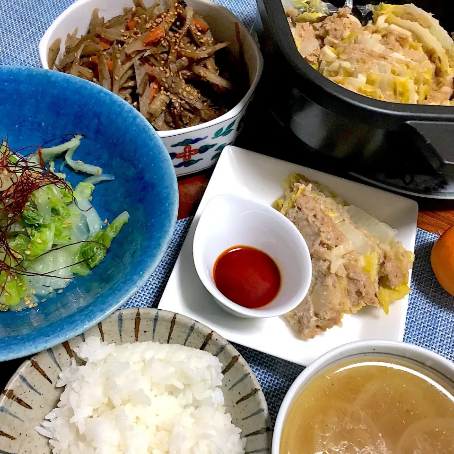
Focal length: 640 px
Q1. camera to the white rectangular plate distance pls
(in inches) Return JSON.
A1. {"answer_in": 16.6}

Q2. Compute the depth of the small white sauce dish seen at <257, 234> in camera coordinates. (in inches) Return JSON.
A2. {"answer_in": 17.7}

Q3. The spot at <275, 359> to the small white sauce dish seen at <257, 234>, how far? (in inches) Return JSON.
A3. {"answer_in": 3.4}

Q4. Find the depth of the red chili sauce. (in inches) Return JSON.
A4. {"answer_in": 17.2}

Q5. Determine the distance from the pork and cabbage mille-feuille seen at <342, 257> to the red chili sauce seen at <247, 276>. (in inches) Return JSON.
A5. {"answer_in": 2.6}

Q6. How far off is the pork and cabbage mille-feuille seen at <342, 257> from whoever took this picture? (in inches) Return JSON.
A6. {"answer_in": 17.1}

Q7. Guess how far the spot at <381, 59> is from the lens. (in inches) Return JSON.
A7. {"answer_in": 17.5}

Q8. Find the distance between the white rectangular plate seen at <277, 330> and the spot at <381, 59>. (in inches) Return JSON.
A8. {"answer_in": 7.9}

